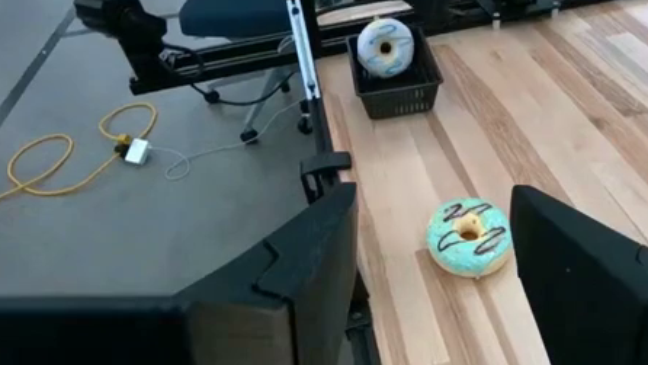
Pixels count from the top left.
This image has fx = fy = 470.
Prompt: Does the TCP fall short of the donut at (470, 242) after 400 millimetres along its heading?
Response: Nope.

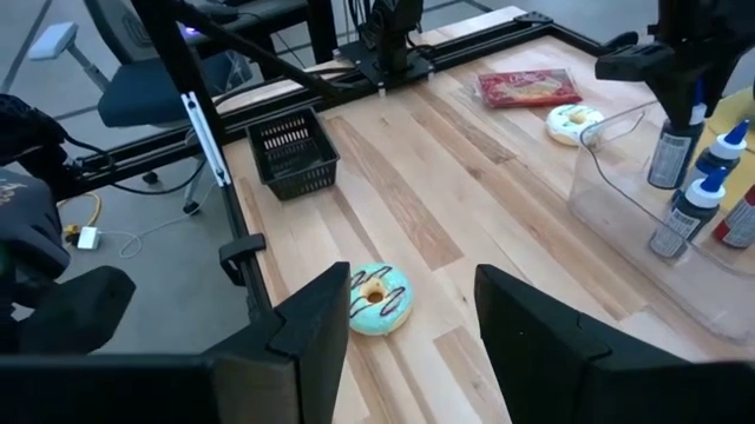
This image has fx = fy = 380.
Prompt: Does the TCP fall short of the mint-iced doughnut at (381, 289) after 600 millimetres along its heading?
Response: Nope.

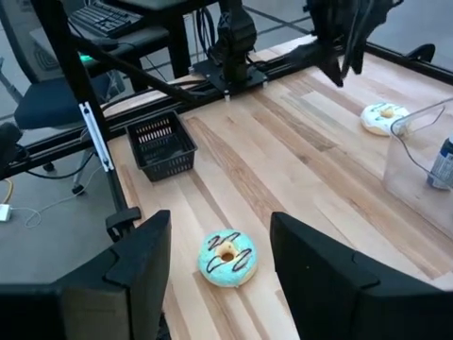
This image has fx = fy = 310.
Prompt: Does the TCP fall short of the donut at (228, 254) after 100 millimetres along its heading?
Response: Yep.

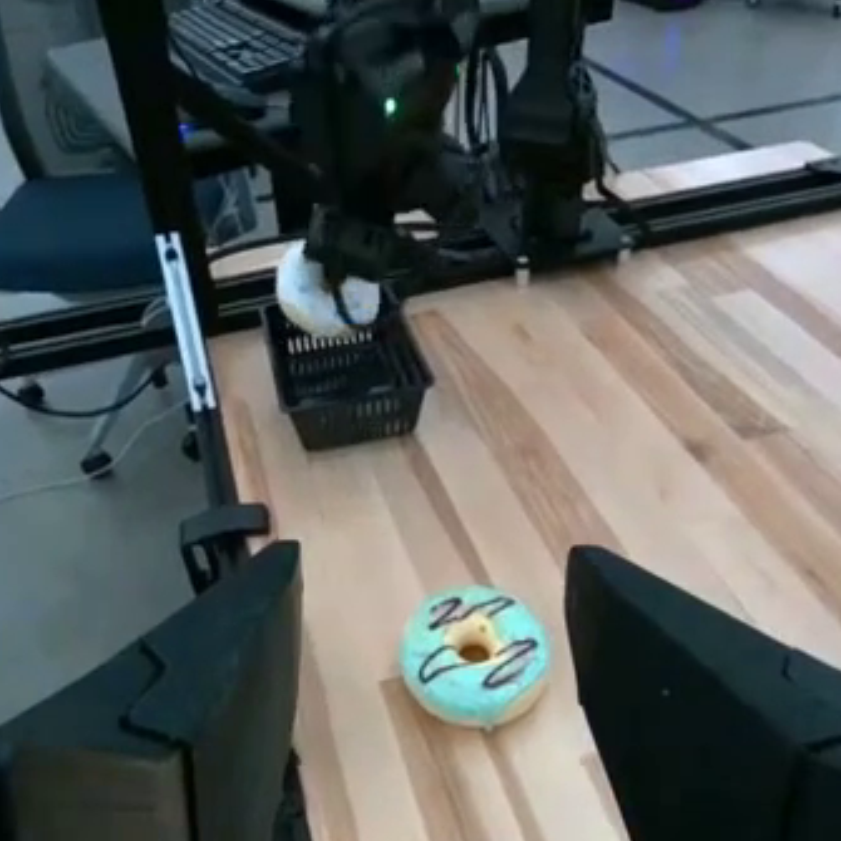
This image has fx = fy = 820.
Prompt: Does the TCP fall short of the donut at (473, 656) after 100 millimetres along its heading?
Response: Yep.

